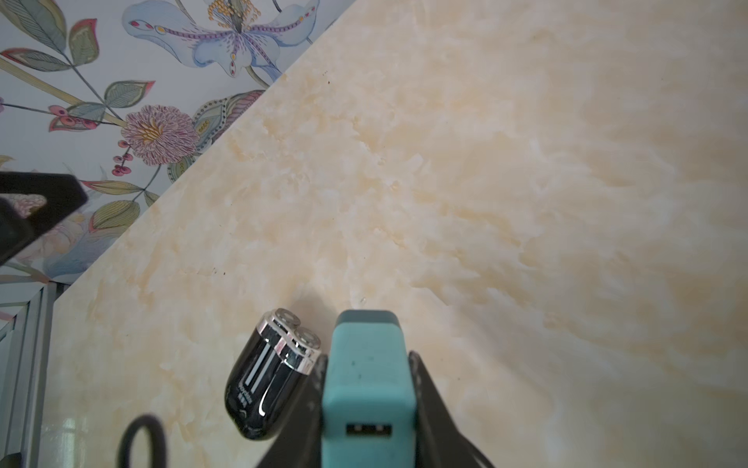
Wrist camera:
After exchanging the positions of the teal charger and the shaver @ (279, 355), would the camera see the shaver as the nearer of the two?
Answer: yes
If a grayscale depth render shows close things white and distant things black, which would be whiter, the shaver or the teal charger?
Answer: the teal charger
